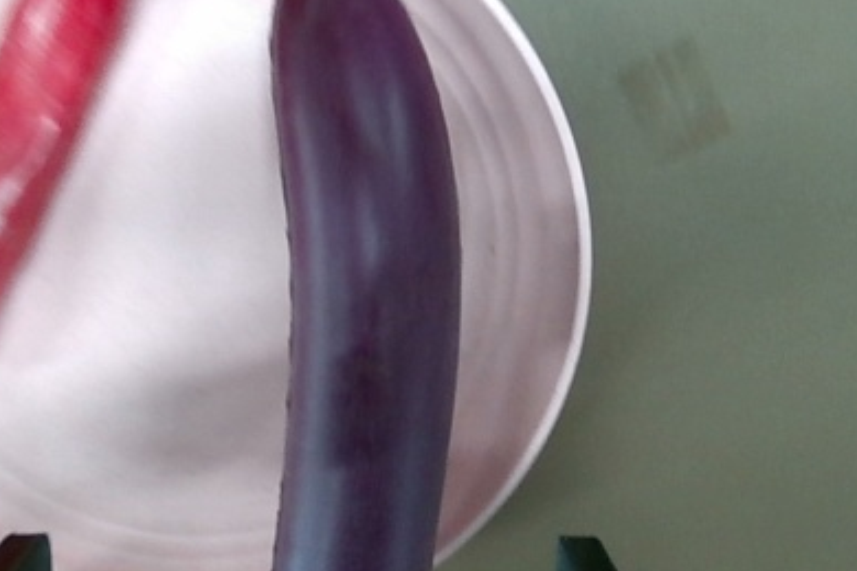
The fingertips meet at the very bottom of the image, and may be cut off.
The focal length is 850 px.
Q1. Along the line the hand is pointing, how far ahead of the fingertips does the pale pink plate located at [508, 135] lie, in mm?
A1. About 52 mm

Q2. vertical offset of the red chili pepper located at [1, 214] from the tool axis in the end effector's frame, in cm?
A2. Up by 6.3 cm

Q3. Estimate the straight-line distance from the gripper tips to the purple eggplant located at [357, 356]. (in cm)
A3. About 4.0 cm

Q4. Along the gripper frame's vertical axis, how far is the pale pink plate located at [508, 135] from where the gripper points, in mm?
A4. Up by 82 mm

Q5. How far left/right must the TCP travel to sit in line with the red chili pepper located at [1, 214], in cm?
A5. Left by 7.5 cm

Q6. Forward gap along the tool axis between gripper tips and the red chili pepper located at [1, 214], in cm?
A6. About 4.2 cm

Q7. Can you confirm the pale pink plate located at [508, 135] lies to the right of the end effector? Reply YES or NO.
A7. YES

